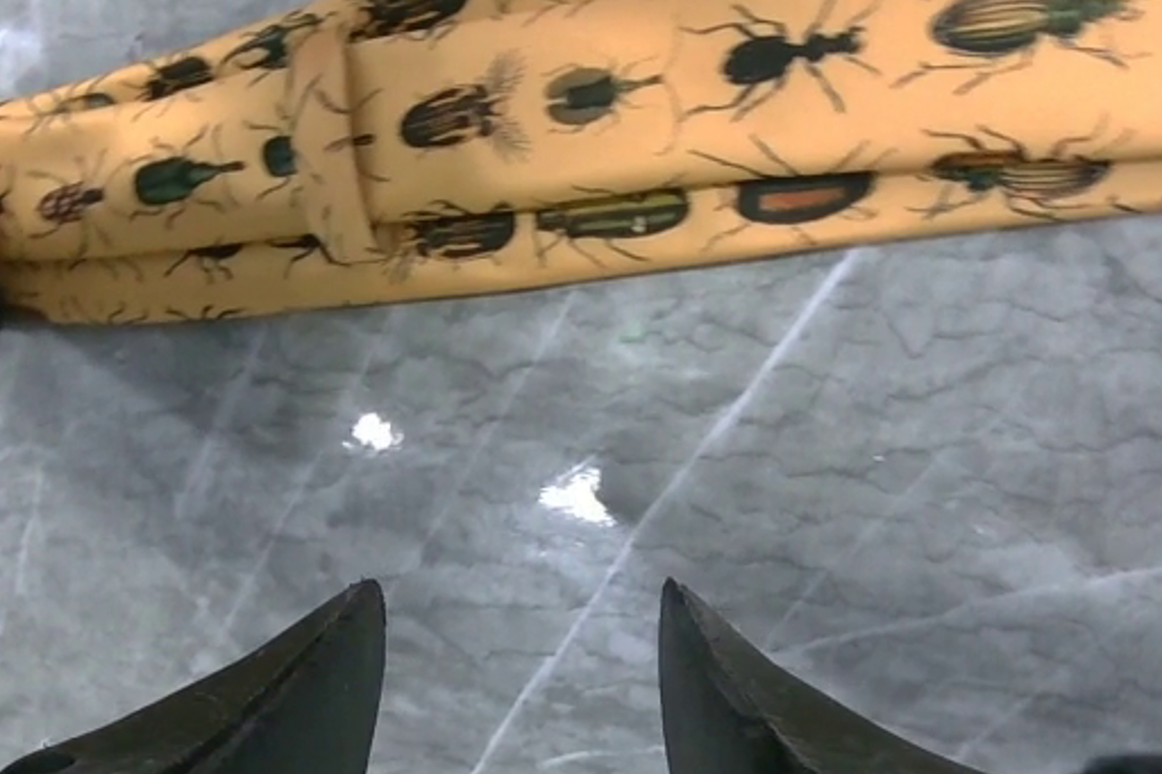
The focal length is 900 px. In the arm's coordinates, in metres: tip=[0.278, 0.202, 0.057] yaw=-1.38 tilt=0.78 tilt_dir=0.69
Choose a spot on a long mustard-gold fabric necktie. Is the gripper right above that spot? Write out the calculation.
Long mustard-gold fabric necktie: at (464, 125)
Where the gripper would land: (618, 544)
Error right in the picture ≈ -0.028 m
Error up in the picture ≈ 0.084 m
Picture right, in the arm's axes = (cos(yaw), sin(yaw)) = (cos(-1.38), sin(-1.38)) = (0.190, -0.982)
Picture up, in the arm's axes = (-sin(yaw), cos(yaw)) = (0.982, 0.190)
Move = error right × picture right + error up × picture up = -0.028 × (0.190, -0.982) + 0.084 × (0.982, 0.190) = (0.077, 0.043) m
Goal = tip + move = (0.278, 0.202) + (0.077, 0.043) = (0.355, 0.245) m
Length of the move = √(0.077² + 0.043²) = 0.088 m
Lined up (within 0.02 m)? 0.088 ≥ 0.02, so no
